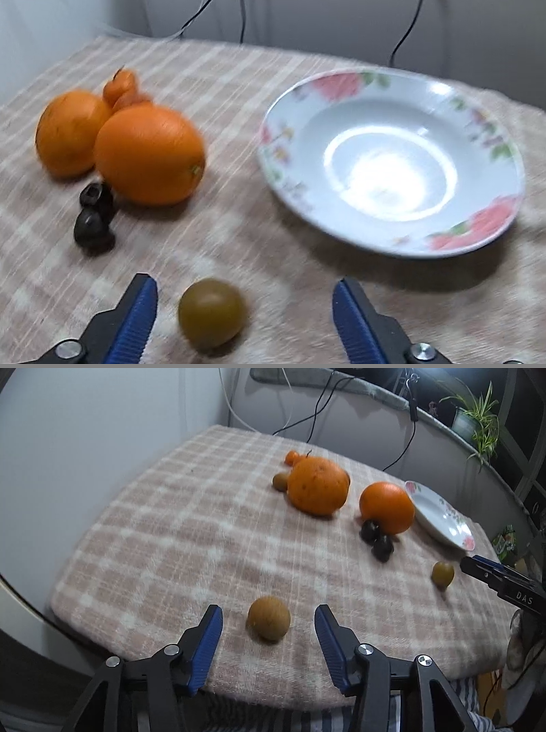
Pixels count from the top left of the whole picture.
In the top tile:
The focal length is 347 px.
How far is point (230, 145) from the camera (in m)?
0.264
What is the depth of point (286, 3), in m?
0.469
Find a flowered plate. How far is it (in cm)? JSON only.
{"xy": [394, 160], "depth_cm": 22.5}
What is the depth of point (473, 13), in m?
0.340
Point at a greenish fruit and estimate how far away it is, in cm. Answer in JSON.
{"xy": [212, 313], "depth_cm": 14.6}
